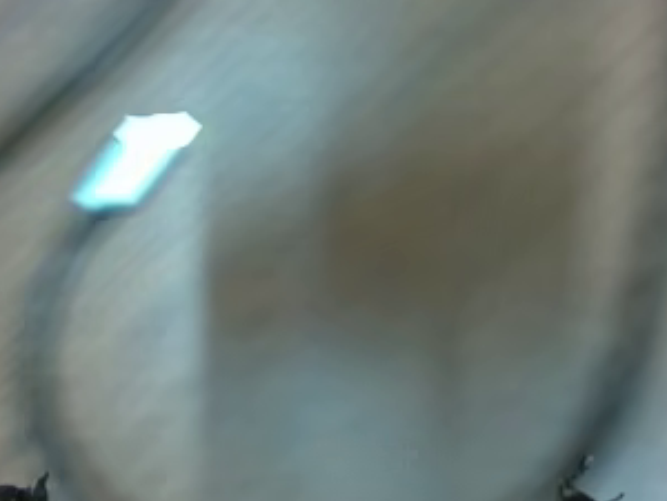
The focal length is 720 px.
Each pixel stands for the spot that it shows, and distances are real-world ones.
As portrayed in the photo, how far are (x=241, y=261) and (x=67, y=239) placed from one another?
4.8 centimetres

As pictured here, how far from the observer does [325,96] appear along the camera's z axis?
18.7cm

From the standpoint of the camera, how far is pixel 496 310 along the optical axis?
7.68 inches

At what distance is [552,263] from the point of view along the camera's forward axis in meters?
0.193

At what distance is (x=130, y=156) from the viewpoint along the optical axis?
19.1 centimetres

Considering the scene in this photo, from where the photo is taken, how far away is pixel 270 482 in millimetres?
204

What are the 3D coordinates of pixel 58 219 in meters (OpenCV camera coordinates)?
(-0.075, -0.008, 0.193)

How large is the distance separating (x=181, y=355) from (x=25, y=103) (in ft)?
0.261

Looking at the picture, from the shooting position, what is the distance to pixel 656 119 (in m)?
0.187

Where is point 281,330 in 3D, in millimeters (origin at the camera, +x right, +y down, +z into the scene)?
(-14, 22, 197)

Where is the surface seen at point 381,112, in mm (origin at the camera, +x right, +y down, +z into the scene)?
(12, -36, 188)

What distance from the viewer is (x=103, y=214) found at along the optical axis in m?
0.193

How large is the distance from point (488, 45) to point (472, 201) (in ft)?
0.130

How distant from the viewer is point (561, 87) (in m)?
0.186

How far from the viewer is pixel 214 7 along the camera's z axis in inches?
7.26

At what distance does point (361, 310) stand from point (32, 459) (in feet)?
0.345

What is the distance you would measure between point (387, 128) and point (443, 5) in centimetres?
3.3

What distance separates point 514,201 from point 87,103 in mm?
115
